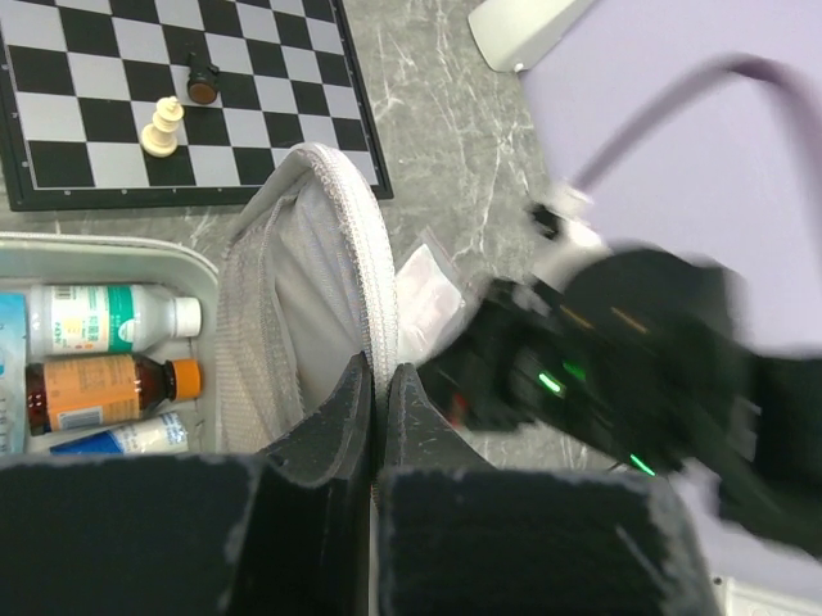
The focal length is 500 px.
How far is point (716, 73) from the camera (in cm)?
57.3
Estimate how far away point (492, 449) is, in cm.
54.9
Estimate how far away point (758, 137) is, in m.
0.555
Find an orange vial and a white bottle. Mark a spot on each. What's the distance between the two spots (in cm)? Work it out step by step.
Orange vial: at (104, 390), depth ≈ 31.3 cm
White bottle: at (75, 320), depth ≈ 31.0 cm
Gap in the image plane ≈ 4.8 cm
Depth gap = 31.3 - 31.0 = 0.3 cm
Total distance = √(gap in the image plane² + depth gap²) = √(4.8² + 0.3²) = 4.8 cm
